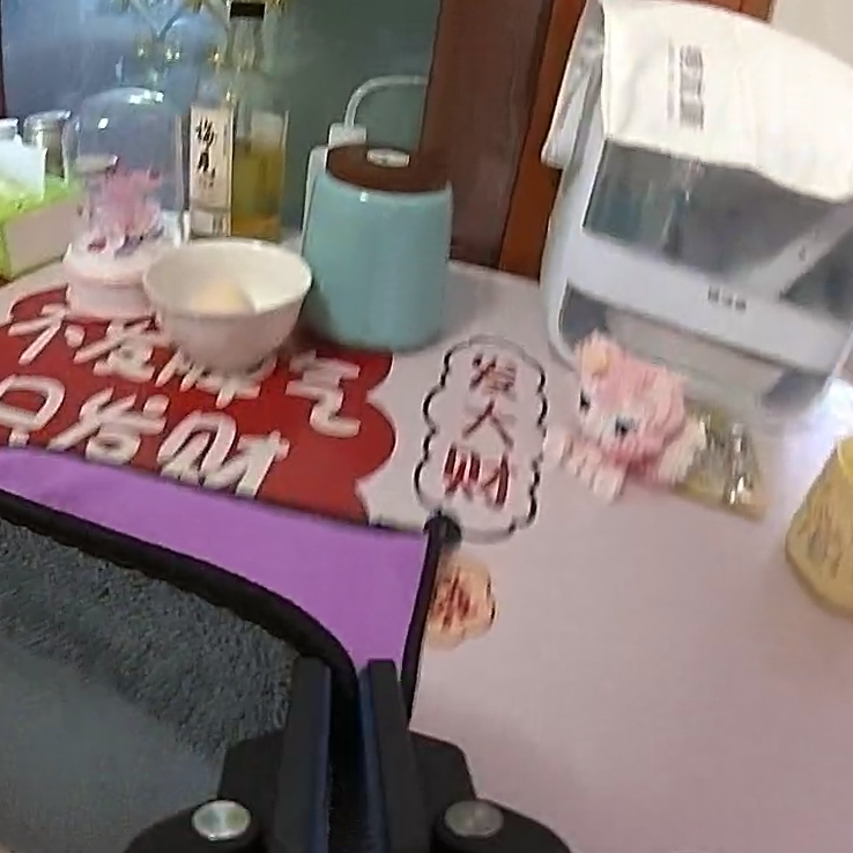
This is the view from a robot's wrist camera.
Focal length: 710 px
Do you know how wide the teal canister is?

Just about 0.105 m.

